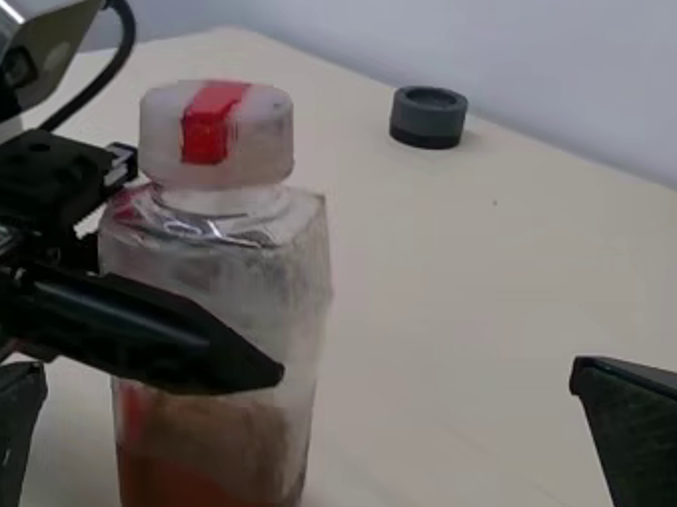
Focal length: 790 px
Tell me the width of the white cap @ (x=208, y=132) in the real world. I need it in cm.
4 centimetres

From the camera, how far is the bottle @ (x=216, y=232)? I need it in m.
0.20 metres

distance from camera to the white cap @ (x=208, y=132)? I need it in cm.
19 centimetres

